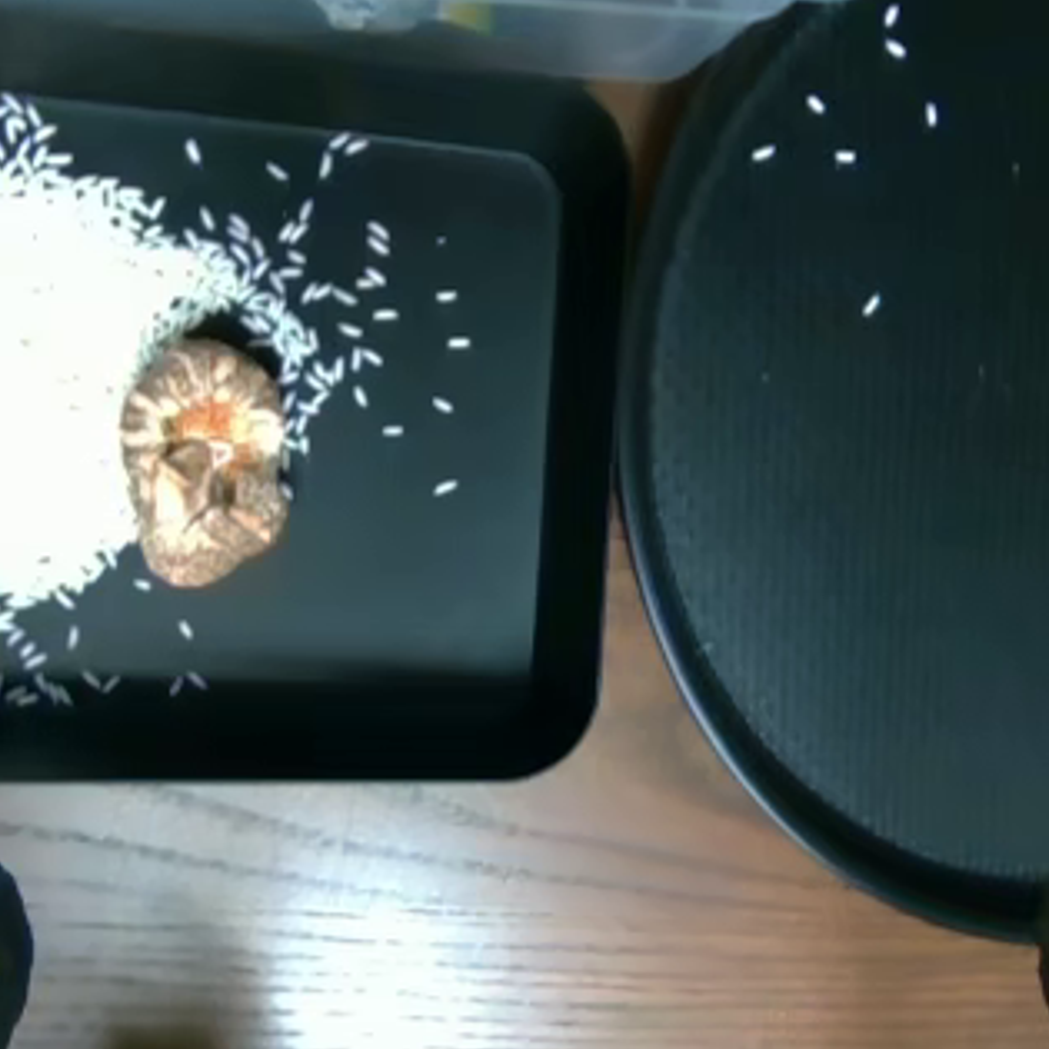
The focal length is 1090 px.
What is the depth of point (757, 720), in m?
0.349
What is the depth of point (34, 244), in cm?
28.9
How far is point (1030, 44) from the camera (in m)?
0.347
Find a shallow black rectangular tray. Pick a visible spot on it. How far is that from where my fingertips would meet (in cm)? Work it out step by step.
Where the fingertips would meet: at (528, 913), depth ≈ 9.5 cm
Shallow black rectangular tray: at (401, 644), depth ≈ 32.3 cm
Ahead = object depth - fingertip depth = 32.3 - 9.5 = 22.8 cm
Right of the fingertips ≈ -4.0 cm
Down from the fingertips ≈ 0.0 cm
Total distance = √(ahead² + right² + down²) = √(22.8² + (-4.0)² + 0.0²) = 23.1 cm
